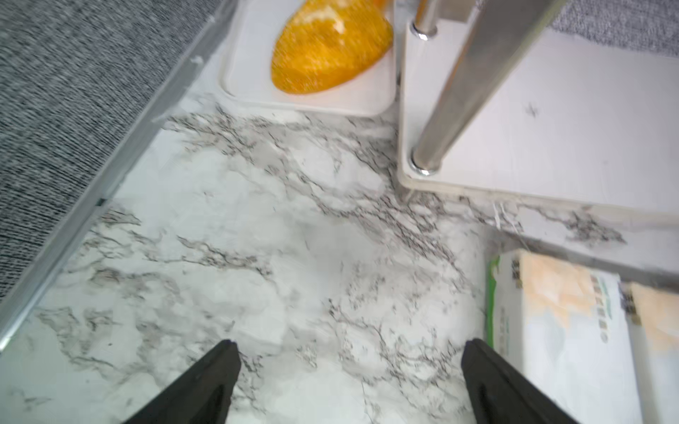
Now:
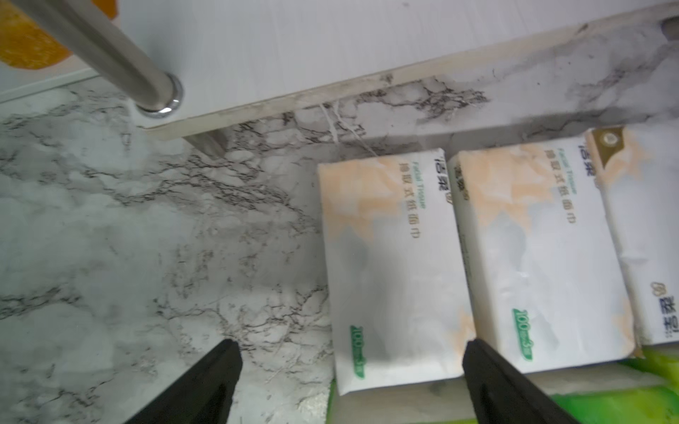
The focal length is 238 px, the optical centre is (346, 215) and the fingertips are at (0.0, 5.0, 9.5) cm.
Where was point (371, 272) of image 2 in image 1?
[566, 356]
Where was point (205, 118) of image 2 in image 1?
[452, 187]
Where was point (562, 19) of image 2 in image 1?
out of view
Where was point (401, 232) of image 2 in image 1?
[593, 332]
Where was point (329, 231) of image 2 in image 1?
[531, 307]
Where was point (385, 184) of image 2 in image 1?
[580, 287]
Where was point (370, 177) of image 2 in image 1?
[569, 277]
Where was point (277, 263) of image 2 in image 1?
[436, 310]
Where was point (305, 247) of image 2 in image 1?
[461, 305]
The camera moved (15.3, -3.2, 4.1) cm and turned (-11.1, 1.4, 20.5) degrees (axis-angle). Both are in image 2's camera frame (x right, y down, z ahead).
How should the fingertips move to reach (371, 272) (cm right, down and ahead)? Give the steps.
In image 1: (566, 356)
Lens distortion: small
Without the rotation = (566, 356) rotated by (11.1, -1.4, -20.5) degrees = (568, 223)
Parallax in x = 568 - 371 = 197 px
Pixels from centre = 568 - 346 = 222 px
Depth = (focal length * move right - pixels from centre * move ahead) / parallax = (238 * 15.3 - 222 * 4.1) / 197 = (3641.4 - 910.2) / 197 = 2731.2 / 197 = 13.9 cm
Right of the camera ≈ 1.5 cm
Down from the camera ≈ 3.1 cm
Offset = (right, down, depth) - fingertips = (1.5, 3.1, 13.9) - (0.0, 5.0, 9.5) = (1.5, -1.9, 4.4) cm
Between the fingers? no
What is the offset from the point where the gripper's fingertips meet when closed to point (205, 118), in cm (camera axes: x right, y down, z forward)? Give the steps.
In image 1: (452, 187)
Lens distortion: small
Without the rotation = (452, 187) rotated by (11.1, -1.4, -20.5) degrees = (425, 103)
Parallax in x = 425 - 205 = 220 px
Pixels from centre = 425 - 346 = 79 px
Depth = (focal length * move right - pixels from centre * move ahead) / parallax = (238 * 15.3 - 79 * 4.1) / 220 = (3641.4 - 323.9) / 220 = 3317.5 / 220 = 15.1 cm
Right of the camera ≈ -8.9 cm
Down from the camera ≈ -5.8 cm
Offset = (right, down, depth) - fingertips = (-8.9, -5.8, 15.1) - (0.0, 5.0, 9.5) = (-8.9, -10.8, 5.6) cm
Between the fingers? no
